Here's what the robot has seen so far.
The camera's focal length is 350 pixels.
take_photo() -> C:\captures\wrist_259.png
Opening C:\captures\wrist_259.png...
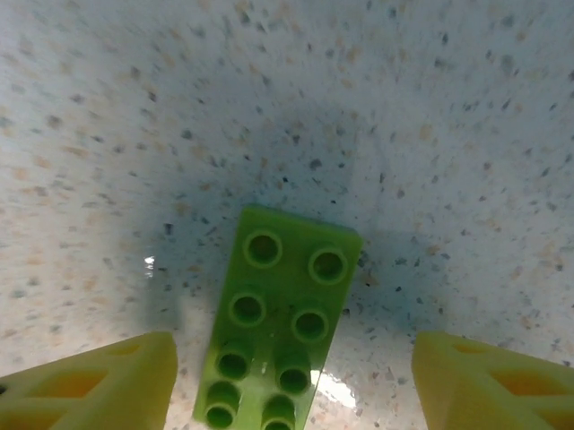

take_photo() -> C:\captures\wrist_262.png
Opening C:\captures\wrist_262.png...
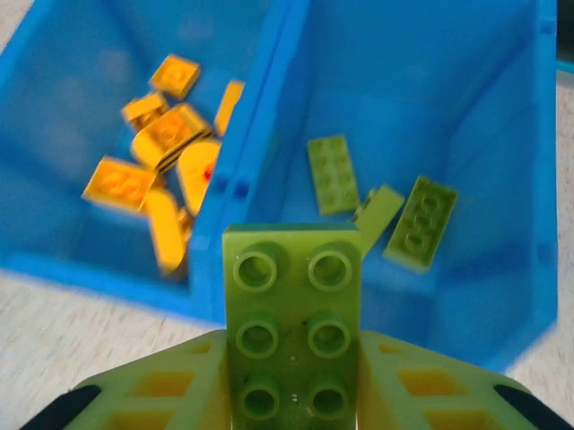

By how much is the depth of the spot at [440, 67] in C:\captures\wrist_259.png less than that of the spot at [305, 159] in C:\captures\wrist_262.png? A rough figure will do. 207 millimetres
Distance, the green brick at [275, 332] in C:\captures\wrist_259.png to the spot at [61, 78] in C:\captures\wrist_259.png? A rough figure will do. around 87 millimetres
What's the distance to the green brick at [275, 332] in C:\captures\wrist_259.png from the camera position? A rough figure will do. around 92 millimetres
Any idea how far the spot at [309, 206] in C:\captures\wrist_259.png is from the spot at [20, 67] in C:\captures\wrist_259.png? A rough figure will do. around 84 millimetres
